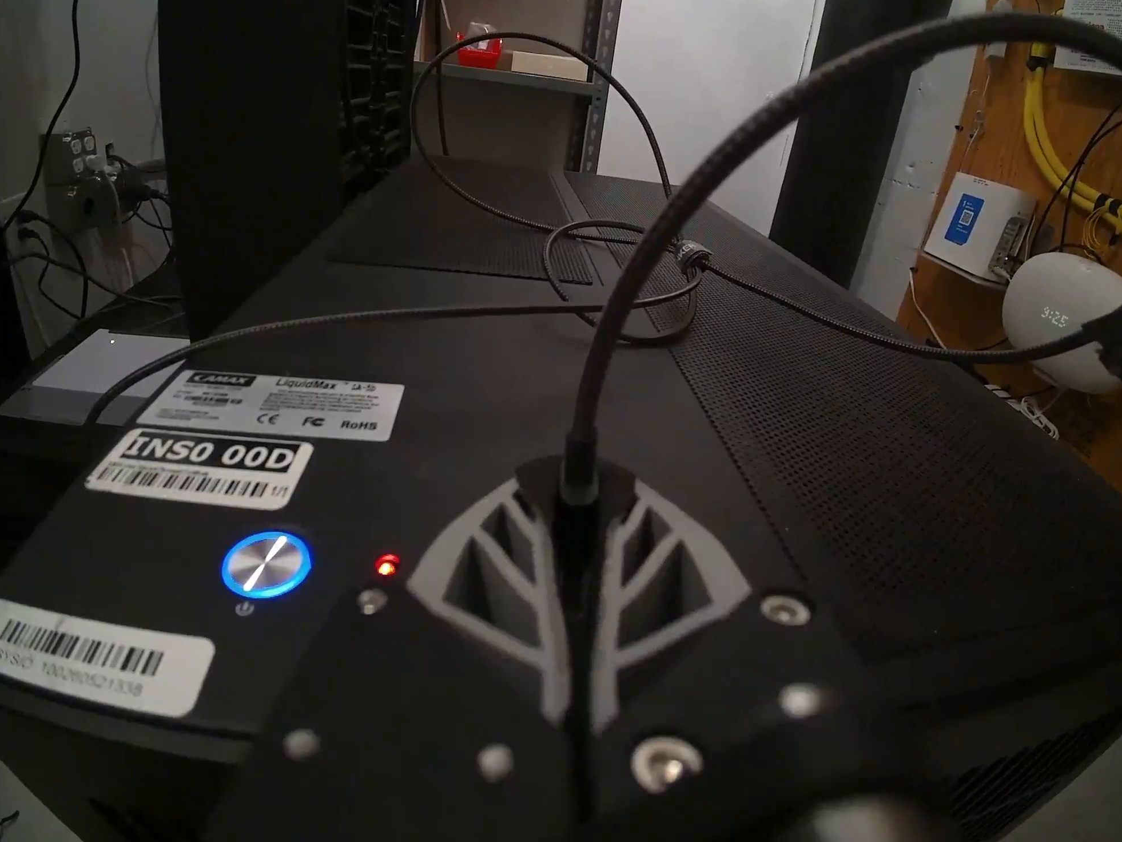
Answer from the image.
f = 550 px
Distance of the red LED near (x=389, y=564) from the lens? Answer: 112 millimetres.
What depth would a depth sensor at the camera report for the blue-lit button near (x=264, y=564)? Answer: 106 millimetres.
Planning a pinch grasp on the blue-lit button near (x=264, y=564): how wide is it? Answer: 18 millimetres.
